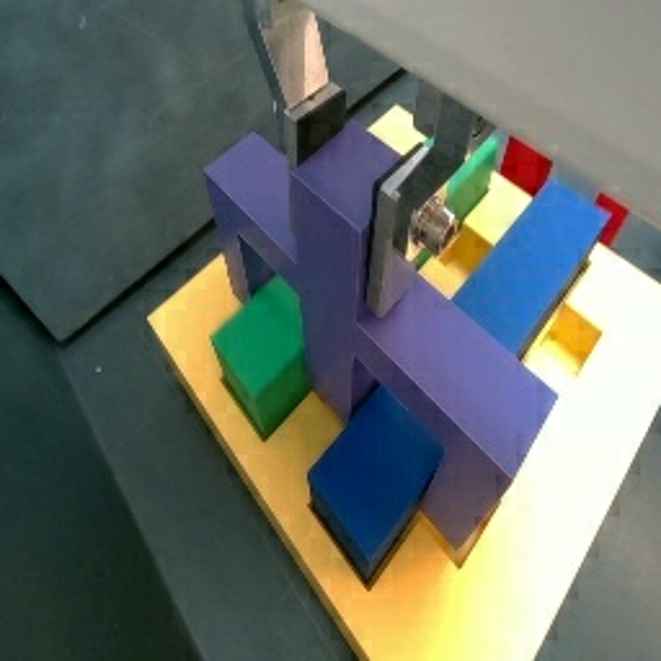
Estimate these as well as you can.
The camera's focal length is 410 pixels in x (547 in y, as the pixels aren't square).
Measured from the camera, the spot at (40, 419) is 22.5 cm away.
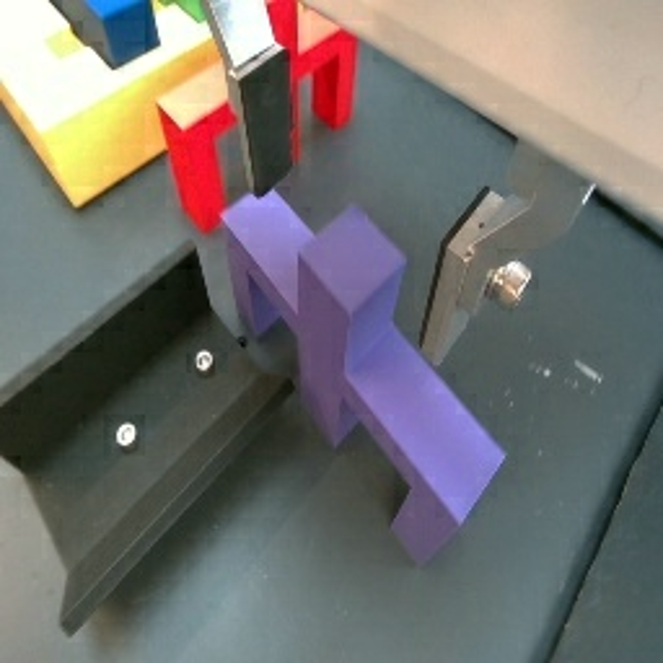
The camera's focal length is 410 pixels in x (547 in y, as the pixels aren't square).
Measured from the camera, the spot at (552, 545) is 21.2 cm away.
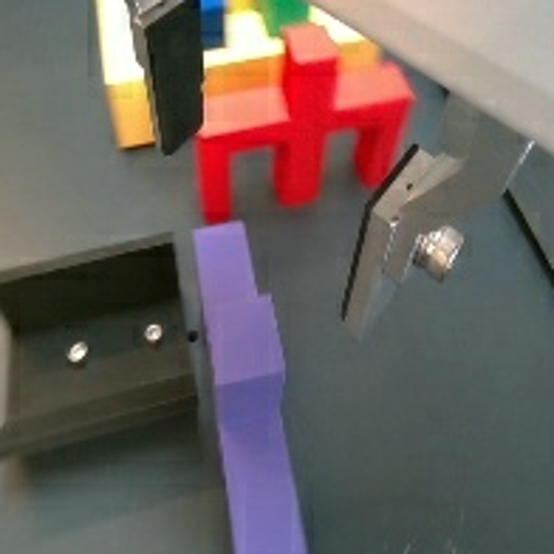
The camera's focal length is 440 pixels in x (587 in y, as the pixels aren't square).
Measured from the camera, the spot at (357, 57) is 39.4 cm away.
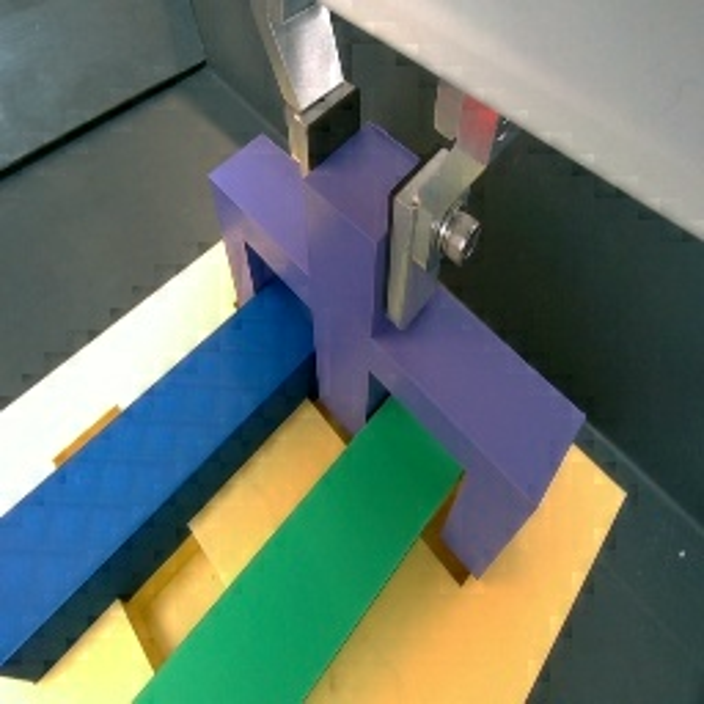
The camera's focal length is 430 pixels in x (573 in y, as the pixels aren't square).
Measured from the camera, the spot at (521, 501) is 12.8 cm away.
